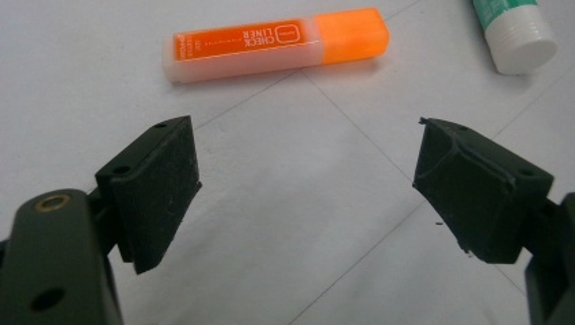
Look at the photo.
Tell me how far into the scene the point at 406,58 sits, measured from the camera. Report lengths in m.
roughly 0.168 metres
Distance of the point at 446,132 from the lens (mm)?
roughly 85 millimetres
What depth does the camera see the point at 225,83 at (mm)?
roughly 155 millimetres
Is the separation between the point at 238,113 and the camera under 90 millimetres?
nope
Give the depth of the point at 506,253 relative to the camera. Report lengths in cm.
roughly 7.3 centimetres
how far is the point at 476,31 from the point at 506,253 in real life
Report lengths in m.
roughly 0.162 metres
